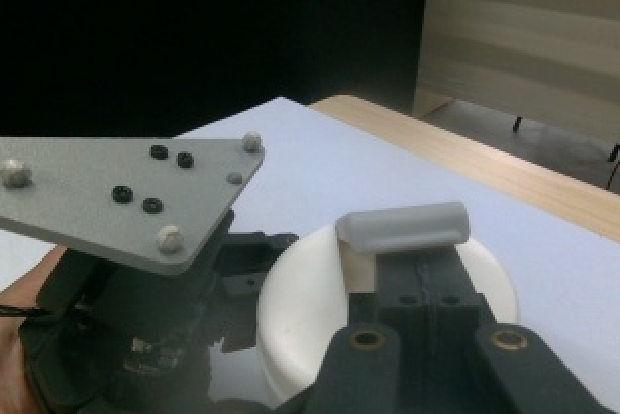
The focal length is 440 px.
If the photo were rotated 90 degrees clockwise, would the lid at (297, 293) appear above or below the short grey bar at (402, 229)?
Above.
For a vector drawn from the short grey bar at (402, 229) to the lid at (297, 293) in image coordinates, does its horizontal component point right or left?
Left.
